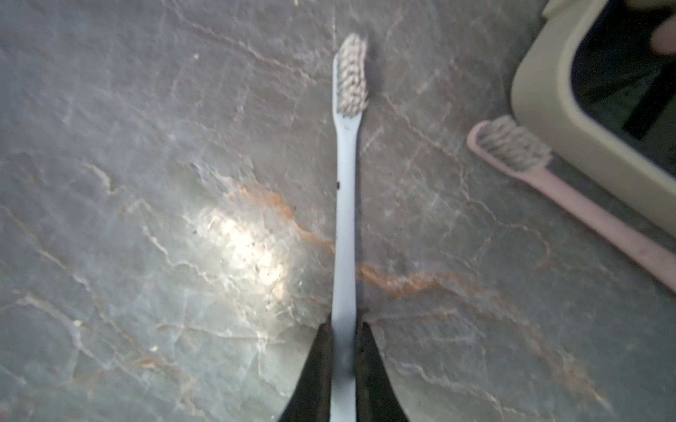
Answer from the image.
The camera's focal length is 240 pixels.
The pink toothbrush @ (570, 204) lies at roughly 8.2 centimetres from the camera.
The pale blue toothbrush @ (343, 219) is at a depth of 8.8 centimetres.
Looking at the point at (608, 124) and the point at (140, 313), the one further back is the point at (140, 313).
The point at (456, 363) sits 9.8 centimetres from the camera.
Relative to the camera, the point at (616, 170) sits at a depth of 7.2 centimetres.
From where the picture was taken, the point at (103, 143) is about 8.9 centimetres away.
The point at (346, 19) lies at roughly 8.0 centimetres from the camera.
